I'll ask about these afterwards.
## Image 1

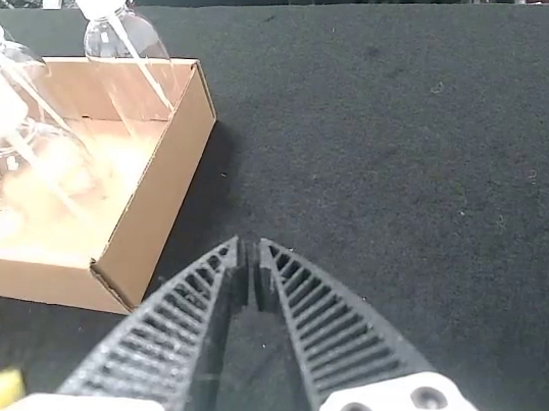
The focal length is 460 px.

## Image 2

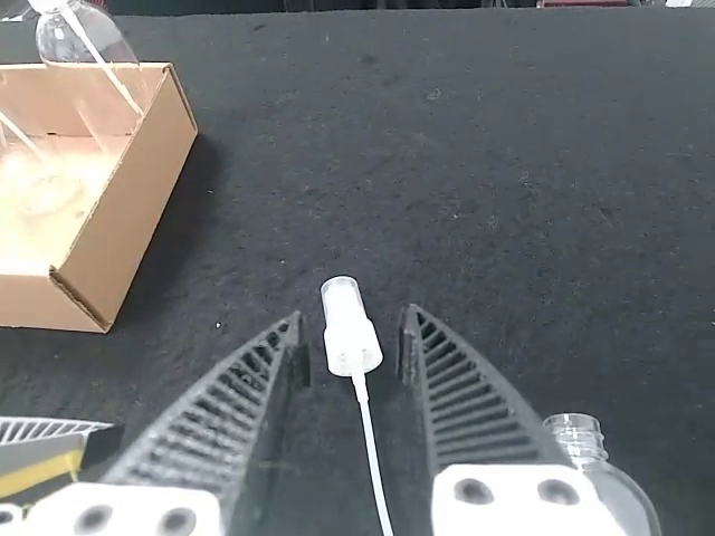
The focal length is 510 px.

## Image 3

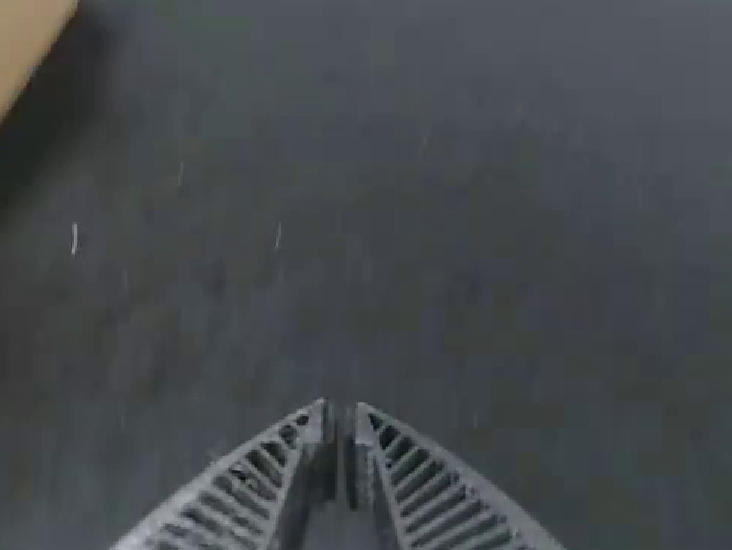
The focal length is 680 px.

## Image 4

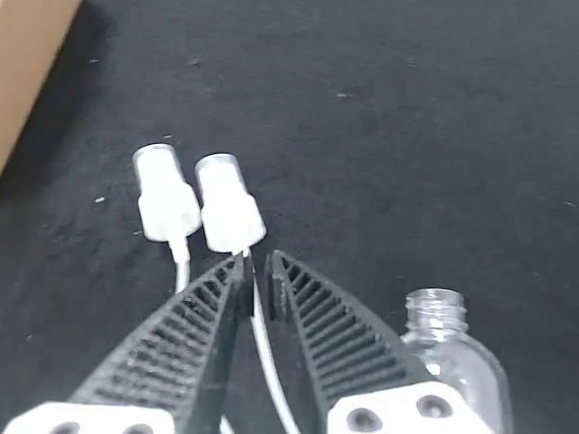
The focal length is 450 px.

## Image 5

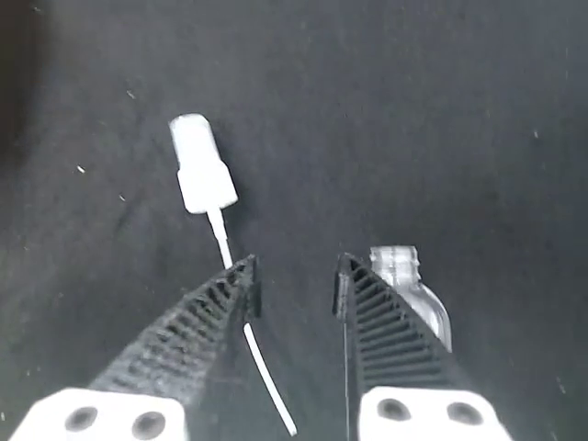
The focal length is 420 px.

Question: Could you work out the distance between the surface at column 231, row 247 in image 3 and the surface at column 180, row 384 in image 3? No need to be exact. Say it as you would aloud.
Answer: five centimetres

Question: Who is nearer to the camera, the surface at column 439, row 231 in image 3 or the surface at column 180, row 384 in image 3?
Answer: the surface at column 180, row 384 in image 3

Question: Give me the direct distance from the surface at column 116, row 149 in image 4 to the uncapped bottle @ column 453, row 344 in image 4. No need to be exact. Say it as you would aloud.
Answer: eighteen centimetres

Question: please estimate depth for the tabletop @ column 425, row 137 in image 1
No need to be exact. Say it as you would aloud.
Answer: twenty-eight centimetres

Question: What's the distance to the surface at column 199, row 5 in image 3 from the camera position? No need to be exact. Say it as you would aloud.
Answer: thirty centimetres

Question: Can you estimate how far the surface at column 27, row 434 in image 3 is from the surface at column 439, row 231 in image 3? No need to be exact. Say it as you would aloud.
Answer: fourteen centimetres

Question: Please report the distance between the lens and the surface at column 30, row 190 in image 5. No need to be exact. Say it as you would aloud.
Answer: twenty-one centimetres

